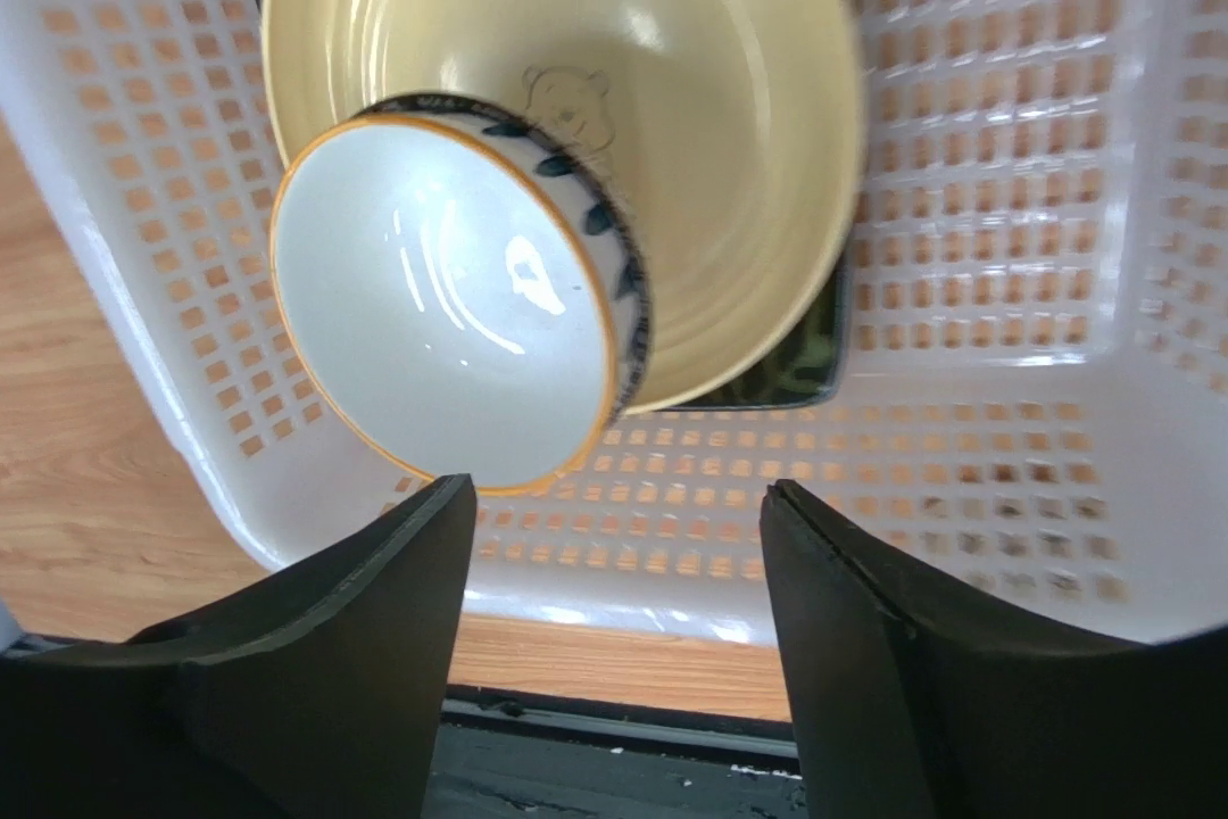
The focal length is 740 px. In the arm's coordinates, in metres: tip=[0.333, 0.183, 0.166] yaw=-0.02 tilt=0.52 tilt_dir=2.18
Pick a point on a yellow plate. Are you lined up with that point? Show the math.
Yellow plate: at (698, 94)
Spot straight below the gripper: (730, 304)
Gap right in the picture: about -0.018 m
Gap up in the picture: about 0.065 m
Picture right, in the arm's axes = (cos(yaw), sin(yaw)) = (cos(-0.02), sin(-0.02)) = (1.000, -0.020)
Picture up, in the arm's axes = (-sin(yaw), cos(yaw)) = (0.020, 1.000)
Move = gap right * picture right + gap up * picture up = -0.018 * (1.000, -0.020) + 0.065 * (0.020, 1.000) = (-0.017, 0.065) m
Goal = tip + move = (0.333, 0.183) + (-0.017, 0.065) = (0.316, 0.248) m
Length of the move = sqrt((-0.017)^2 + 0.065^2) = 0.067 m
Lined up (within 0.02 m)? 0.067 >= 0.02, so no
